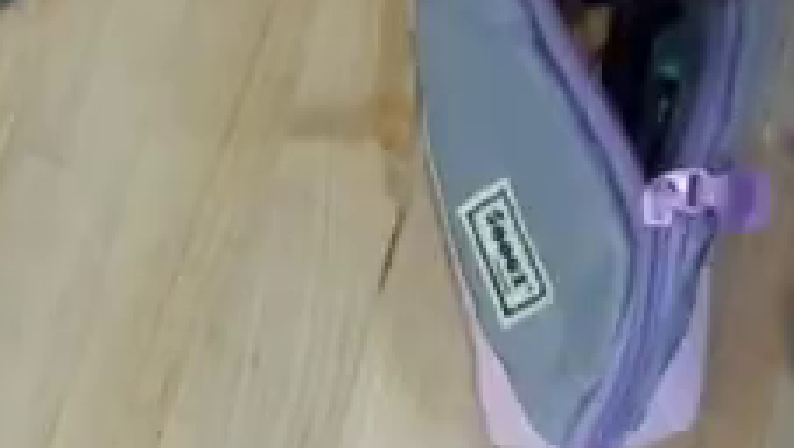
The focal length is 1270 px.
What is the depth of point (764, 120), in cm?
44.4
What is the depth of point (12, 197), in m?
0.434
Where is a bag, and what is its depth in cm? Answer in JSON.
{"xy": [582, 232], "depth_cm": 34.7}
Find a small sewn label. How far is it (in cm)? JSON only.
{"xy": [491, 215], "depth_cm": 37.0}
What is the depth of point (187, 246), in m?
0.432
